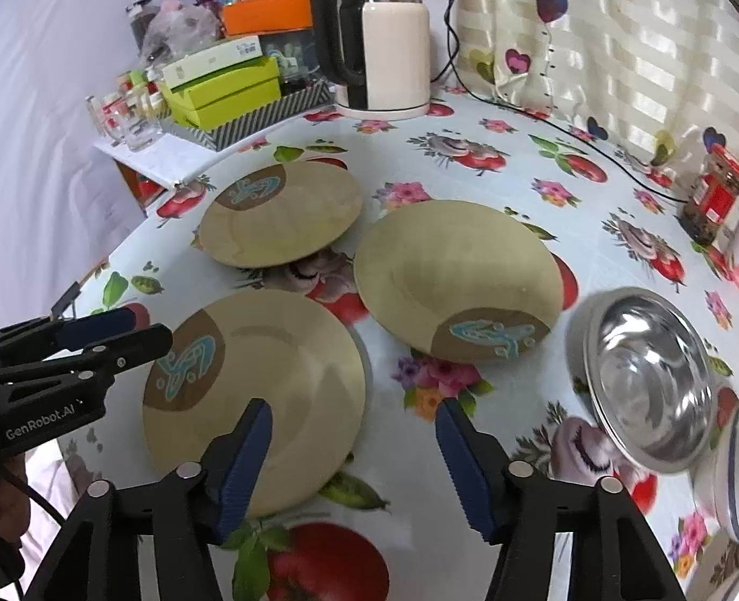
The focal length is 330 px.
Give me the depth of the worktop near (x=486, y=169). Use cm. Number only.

32.8

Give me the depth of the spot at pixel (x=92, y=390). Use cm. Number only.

8.9

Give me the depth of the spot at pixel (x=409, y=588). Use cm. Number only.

12.0

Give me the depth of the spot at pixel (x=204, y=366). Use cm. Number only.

19.8

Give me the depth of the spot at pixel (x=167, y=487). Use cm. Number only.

5.9

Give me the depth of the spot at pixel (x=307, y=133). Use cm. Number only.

40.0

